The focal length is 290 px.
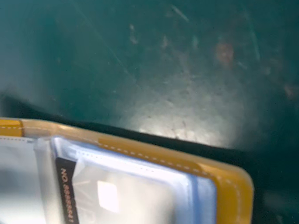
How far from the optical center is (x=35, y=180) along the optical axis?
128 millimetres

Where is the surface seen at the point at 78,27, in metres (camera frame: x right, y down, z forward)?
(-0.027, -0.031, 0.111)

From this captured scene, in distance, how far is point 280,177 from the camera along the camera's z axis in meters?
0.090

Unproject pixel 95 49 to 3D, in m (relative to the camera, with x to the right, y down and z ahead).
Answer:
(-0.021, -0.022, 0.110)

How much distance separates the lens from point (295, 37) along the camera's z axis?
0.078 meters

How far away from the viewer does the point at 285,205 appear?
3.62 inches

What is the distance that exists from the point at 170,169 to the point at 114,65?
40 millimetres

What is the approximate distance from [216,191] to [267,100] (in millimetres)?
31

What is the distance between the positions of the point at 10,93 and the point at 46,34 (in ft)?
0.134

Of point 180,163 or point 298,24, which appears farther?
point 180,163

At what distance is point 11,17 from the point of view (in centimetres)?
12.6

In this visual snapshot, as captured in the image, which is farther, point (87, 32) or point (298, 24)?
point (87, 32)

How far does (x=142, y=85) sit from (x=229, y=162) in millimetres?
38

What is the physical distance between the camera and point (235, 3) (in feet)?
0.270

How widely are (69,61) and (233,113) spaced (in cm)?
6.7

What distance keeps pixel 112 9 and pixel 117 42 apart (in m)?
0.011

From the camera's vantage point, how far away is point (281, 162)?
0.292ft

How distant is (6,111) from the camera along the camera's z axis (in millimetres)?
148

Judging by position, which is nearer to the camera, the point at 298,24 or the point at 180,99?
the point at 298,24

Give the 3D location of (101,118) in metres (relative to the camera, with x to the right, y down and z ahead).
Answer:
(-0.020, 0.002, 0.118)

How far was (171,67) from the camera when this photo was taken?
0.097m
